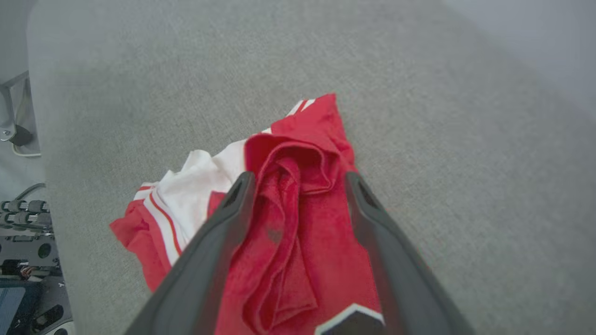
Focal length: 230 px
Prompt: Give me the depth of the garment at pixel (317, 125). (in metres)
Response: 0.161 metres

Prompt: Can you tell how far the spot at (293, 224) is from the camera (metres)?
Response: 0.130 metres

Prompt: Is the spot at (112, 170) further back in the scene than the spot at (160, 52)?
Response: No

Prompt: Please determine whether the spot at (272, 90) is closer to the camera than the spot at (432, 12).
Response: Yes

